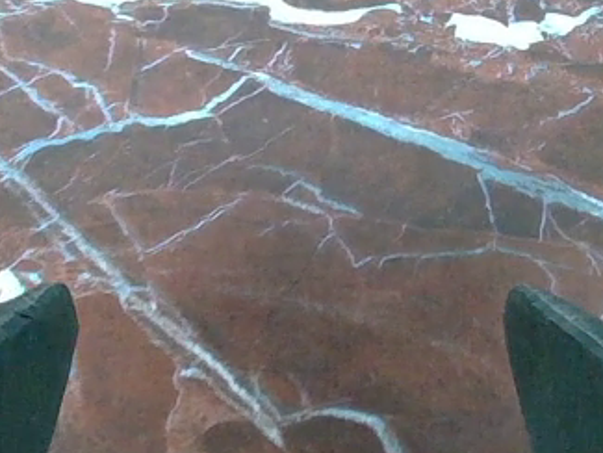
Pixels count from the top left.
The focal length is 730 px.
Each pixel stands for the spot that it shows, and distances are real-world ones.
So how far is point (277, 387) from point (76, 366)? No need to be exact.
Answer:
Approx. 56 millimeters.
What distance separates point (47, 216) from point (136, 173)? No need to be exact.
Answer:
Approx. 30 millimeters.
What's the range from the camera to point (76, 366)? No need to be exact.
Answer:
Approx. 202 millimeters.
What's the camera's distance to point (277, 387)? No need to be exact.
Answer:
Approx. 202 millimeters.
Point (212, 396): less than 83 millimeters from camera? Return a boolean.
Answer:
False
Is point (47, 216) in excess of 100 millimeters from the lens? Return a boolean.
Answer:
True
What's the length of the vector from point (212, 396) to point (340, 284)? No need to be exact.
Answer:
Approx. 49 millimeters.
